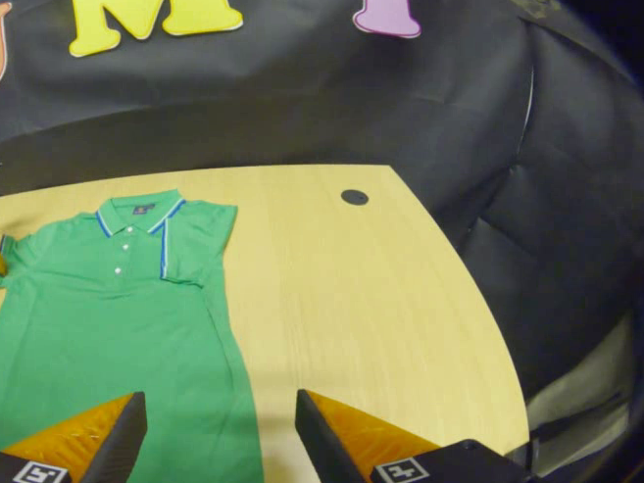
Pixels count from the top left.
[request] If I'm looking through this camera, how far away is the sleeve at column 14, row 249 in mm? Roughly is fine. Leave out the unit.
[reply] 368
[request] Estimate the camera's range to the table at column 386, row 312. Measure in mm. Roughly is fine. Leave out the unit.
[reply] 399
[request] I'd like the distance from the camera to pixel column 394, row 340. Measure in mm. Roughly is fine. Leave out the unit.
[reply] 364
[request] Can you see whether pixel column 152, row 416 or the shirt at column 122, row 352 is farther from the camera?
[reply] shirt at column 122, row 352
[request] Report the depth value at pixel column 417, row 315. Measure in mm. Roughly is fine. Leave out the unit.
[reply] 400
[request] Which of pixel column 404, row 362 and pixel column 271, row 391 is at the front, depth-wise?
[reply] pixel column 271, row 391
